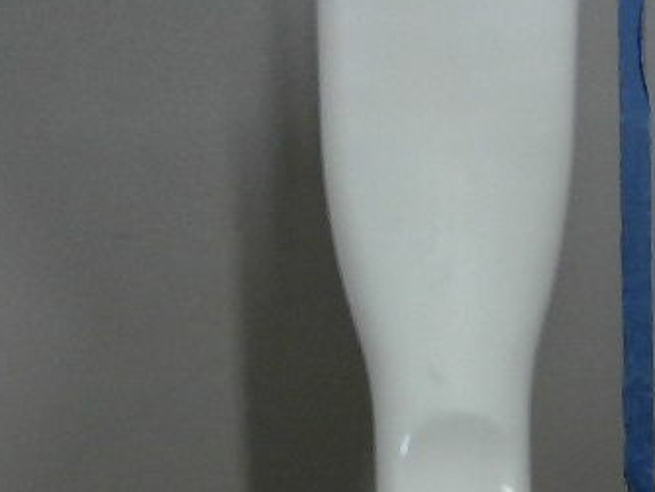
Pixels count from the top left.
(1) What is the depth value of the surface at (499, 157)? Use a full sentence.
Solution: Judging by eye, the surface at (499, 157) is 13.5 cm from the camera.
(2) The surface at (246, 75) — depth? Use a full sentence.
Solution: The range from the camera to the surface at (246, 75) is 28.9 cm.
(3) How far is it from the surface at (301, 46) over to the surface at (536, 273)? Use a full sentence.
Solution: Measured in 3D, the distance from the surface at (301, 46) to the surface at (536, 273) is 16.8 cm.
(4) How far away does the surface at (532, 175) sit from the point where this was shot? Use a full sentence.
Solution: The surface at (532, 175) sits 13.7 cm from the camera.
